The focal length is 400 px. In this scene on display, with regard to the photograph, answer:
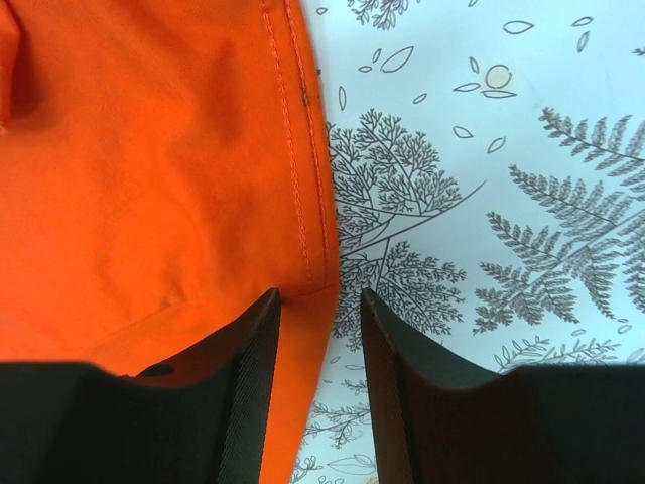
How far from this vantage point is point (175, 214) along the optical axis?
0.15m

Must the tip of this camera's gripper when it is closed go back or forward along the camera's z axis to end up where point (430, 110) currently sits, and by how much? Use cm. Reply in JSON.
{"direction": "back", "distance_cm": 1.9}

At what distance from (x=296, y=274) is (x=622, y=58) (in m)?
0.13

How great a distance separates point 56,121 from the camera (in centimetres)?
14.2

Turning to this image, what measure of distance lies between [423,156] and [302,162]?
4.2 cm

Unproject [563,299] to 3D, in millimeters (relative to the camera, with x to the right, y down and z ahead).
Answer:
(95, 21, 155)

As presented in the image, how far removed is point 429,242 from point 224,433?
0.353ft

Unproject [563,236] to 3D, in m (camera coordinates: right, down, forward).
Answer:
(0.088, -0.004, 0.143)

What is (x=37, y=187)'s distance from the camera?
0.15 meters

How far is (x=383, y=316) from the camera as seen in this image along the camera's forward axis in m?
0.11

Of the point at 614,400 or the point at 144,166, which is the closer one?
the point at 614,400

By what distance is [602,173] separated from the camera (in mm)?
132

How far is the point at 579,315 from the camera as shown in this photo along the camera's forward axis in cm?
15.7

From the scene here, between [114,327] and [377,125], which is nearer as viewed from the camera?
[377,125]

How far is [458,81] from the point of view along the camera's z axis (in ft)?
0.41

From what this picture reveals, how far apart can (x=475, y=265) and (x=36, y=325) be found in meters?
0.20

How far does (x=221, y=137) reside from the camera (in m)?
0.14

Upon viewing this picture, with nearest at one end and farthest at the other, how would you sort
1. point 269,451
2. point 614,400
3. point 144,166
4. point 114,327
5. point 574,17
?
point 614,400
point 574,17
point 144,166
point 114,327
point 269,451

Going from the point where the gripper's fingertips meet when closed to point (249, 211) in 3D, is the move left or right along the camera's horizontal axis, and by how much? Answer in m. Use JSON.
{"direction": "left", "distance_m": 0.026}

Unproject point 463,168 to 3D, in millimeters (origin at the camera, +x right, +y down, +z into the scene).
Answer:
(49, -27, 137)

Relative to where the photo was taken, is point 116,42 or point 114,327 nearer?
point 116,42

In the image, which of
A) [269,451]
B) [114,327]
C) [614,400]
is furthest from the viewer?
[269,451]

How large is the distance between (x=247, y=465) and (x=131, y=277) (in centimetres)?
10.9

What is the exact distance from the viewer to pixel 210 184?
14.3cm

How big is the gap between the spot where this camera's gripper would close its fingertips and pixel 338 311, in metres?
0.02

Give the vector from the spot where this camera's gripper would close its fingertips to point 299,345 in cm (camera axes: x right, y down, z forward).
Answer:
(-0.9, 2.4, 2.6)

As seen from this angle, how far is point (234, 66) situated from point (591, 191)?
12.8 cm
